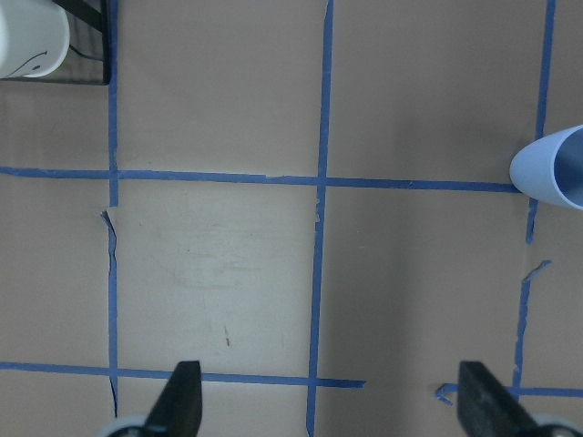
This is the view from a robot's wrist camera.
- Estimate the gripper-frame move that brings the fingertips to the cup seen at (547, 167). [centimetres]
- right: 21.7 cm / up: 7.9 cm / forward: 23.6 cm
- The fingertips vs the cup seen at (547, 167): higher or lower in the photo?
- lower
